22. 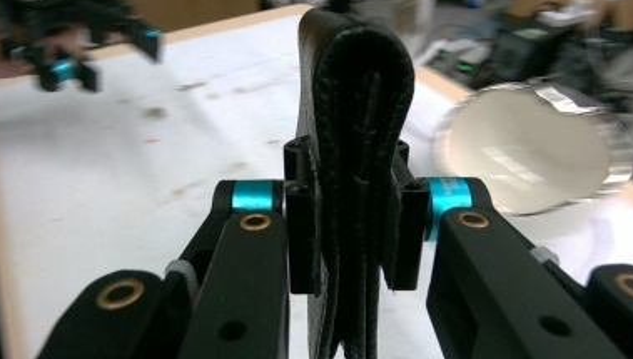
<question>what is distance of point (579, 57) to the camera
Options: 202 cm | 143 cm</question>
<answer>143 cm</answer>
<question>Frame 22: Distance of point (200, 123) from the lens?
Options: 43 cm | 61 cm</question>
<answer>43 cm</answer>
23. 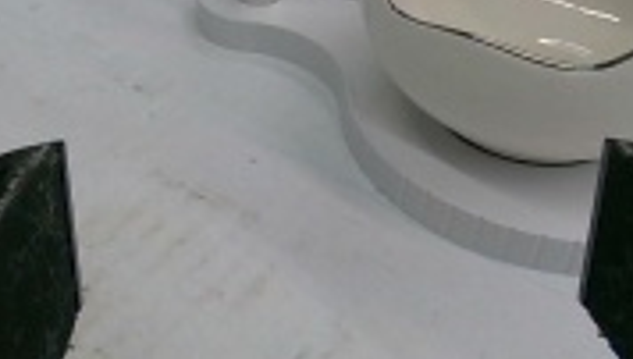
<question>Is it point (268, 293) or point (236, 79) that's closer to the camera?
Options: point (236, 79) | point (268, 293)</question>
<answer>point (268, 293)</answer>
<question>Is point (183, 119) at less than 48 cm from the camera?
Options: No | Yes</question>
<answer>Yes</answer>
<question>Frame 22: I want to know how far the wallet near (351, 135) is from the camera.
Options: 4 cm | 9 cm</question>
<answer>9 cm</answer>
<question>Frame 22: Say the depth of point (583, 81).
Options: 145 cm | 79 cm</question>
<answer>145 cm</answer>
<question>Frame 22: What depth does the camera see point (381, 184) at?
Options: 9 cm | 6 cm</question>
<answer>9 cm</answer>
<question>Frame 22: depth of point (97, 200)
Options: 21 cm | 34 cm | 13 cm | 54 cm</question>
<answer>34 cm</answer>
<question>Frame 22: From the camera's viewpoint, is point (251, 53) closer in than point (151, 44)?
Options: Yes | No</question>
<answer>No</answer>
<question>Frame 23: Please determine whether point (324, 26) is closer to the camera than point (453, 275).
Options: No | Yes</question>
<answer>No</answer>
